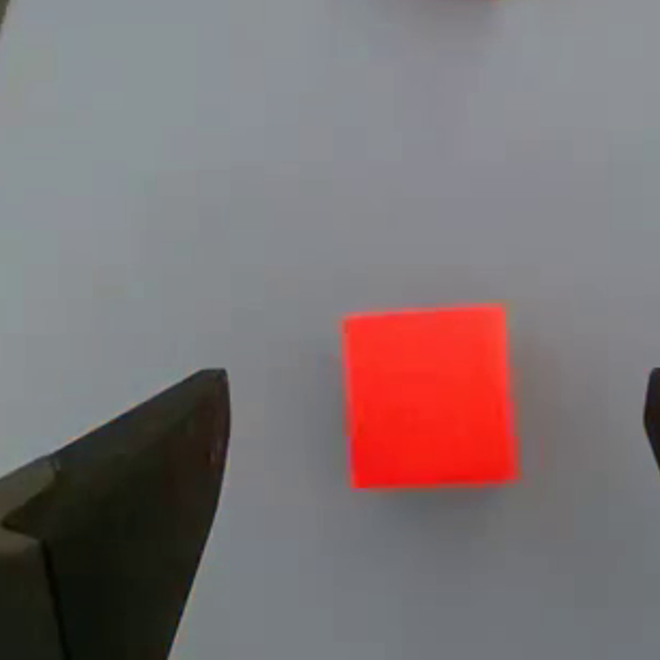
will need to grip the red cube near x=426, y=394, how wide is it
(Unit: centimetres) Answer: About 2.9 cm, judging by the image.
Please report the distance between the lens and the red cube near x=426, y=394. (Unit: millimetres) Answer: Depth: 126 mm.
